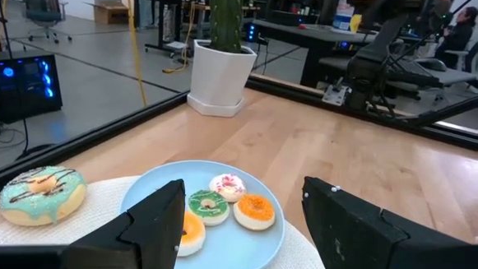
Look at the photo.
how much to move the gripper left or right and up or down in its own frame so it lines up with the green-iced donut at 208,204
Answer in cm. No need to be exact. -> left by 2, down by 13
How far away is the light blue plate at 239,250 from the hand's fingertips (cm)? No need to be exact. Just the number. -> 20
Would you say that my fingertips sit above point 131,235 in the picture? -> yes
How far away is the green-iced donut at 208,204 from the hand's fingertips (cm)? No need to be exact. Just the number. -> 22
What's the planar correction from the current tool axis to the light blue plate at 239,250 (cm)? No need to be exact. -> right by 1, down by 16
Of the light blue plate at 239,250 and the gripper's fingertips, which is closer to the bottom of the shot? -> the light blue plate at 239,250
